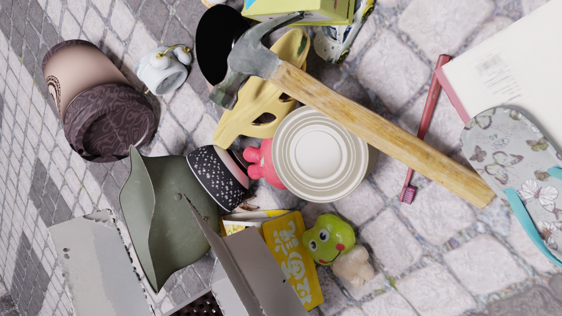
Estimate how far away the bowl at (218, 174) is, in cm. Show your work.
Edges: (196, 148), (240, 203)
Physical size across the line of sight ≈ 11.9 cm
Apparent size = √((240 - 196)² + (203 - 148)²) = 70 px
Focal length ≈ 400 px
Depth = focal length · physical size / apparent size = 400 · 11.9 / 70 = 68.0 cm
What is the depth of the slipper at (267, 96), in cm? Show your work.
Edges: (307, 33), (223, 149)
Physical size across the line of sight ≈ 20.4 cm
Apparent size = √((307 - 223)² + (149 - 33)²) = 143 px
Depth = focal length · physical size / apparent size = 400 · 20.4 / 143 = 57.1 cm
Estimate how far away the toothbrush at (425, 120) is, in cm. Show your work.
Edges: (445, 54), (405, 203)
Physical size across the line of sight ≈ 18.5 cm
Apparent size = √((445 - 405)² + (203 - 54)²) = 154 px
Depth = focal length · physical size / apparent size = 400 · 18.5 / 154 = 48.1 cm
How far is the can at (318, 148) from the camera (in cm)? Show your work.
Edges: (275, 131), (359, 184)
Physical size across the line of sight ≈ 12.9 cm
Apparent size = √((359 - 275)² + (184 - 131)²) = 99 px
Depth = focal length · physical size / apparent size = 400 · 12.9 / 99 = 52.1 cm
